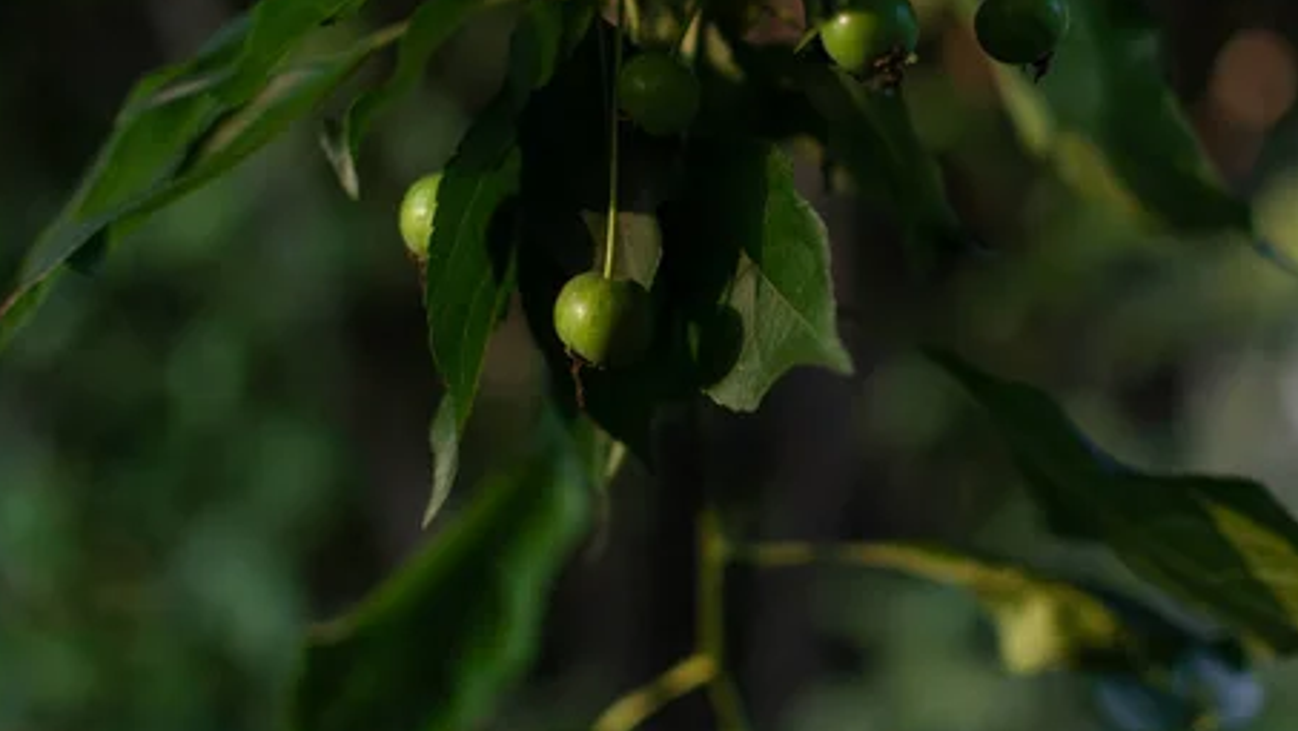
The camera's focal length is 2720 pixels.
Question: how far away is the fruit stem at pixel 611,147 from the camera in this shot
Report lengths in millimeters. Use a full sentence.
Answer: The estimated depth of the fruit stem at pixel 611,147 from the camera is 345 millimetres.

Question: At what distance from the camera does the round green fruit at pixel 869,27 appear? Report lengths in millimeters. Use a full sentence.
Answer: The round green fruit at pixel 869,27 sits 328 millimetres from the camera.

Question: Seen from the camera, which is farther off, the green leaf at pixel 1199,540 or pixel 479,207? Use a full sentence.
Answer: Of the green leaf at pixel 1199,540 and pixel 479,207, the one sitting further away is the green leaf at pixel 1199,540.

Question: Find the distance between pixel 734,216 and the camera. Report lengths in millimeters. Use a full sentence.
Answer: Looking through the camera, pixel 734,216 is about 339 millimetres away.

Question: Please tell me the depth of pixel 528,161 as seen from the camera. Report lengths in millimeters. Use a full sentence.
Answer: As far as I can tell, pixel 528,161 is 349 millimetres from the camera.

Question: What depth does the camera see pixel 723,90 at? Report lengths in millimeters. Use a full sentence.
Answer: From where the picture was taken, pixel 723,90 is about 384 millimetres away.

